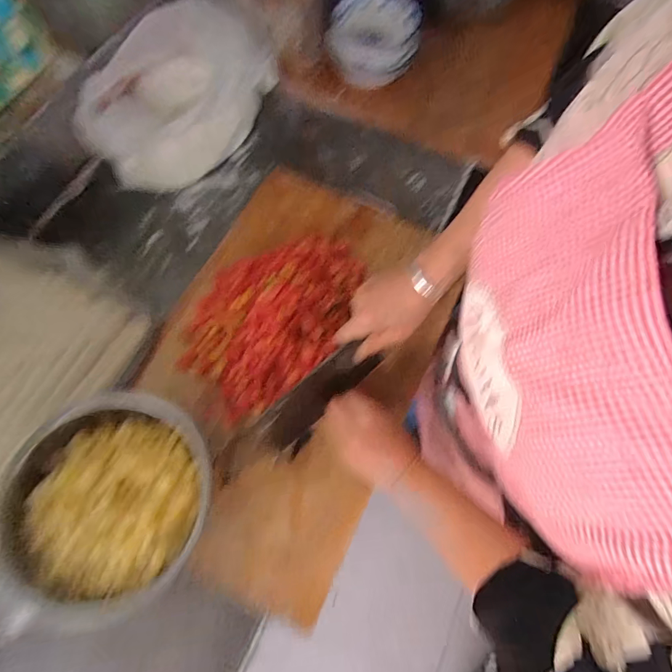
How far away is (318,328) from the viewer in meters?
0.548

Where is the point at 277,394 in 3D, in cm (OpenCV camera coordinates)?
(-7.9, 7.9, 52.6)

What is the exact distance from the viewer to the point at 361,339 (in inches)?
18.07

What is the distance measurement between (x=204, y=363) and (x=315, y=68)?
2.026ft

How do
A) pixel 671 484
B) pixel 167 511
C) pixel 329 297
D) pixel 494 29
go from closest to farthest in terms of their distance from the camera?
1. pixel 671 484
2. pixel 167 511
3. pixel 329 297
4. pixel 494 29

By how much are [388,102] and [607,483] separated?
775 mm

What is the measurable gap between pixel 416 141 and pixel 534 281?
0.584 metres

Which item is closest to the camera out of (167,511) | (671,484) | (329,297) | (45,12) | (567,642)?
(671,484)

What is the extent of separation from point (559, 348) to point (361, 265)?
1.338 feet

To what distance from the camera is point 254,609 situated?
1.506 feet

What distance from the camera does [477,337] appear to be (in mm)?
299

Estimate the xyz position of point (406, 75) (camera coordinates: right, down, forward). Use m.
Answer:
(0.132, -0.492, 0.730)

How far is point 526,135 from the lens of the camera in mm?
391

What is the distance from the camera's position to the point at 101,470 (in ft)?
1.451

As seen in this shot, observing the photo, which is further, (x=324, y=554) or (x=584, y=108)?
(x=324, y=554)

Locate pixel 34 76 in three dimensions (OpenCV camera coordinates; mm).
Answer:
(-517, -446, 664)

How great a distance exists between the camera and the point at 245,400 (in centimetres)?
52.1

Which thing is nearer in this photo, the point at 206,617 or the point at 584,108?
the point at 584,108

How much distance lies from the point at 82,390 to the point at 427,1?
83.9 cm

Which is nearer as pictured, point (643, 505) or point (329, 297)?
point (643, 505)

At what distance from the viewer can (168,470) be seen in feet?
1.477

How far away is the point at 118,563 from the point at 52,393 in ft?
0.789

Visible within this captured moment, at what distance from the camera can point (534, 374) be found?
234 millimetres
